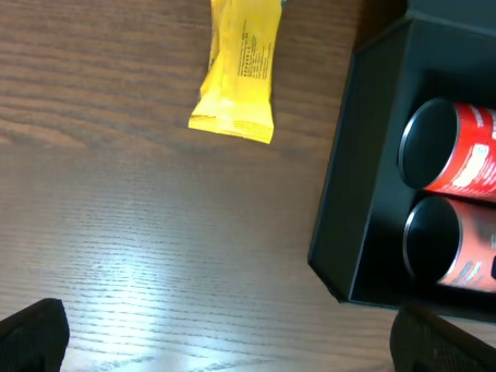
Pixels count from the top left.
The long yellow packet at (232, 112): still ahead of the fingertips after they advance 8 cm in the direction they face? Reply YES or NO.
YES
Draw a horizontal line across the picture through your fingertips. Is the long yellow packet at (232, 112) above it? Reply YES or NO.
YES
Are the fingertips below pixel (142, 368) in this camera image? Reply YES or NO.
NO
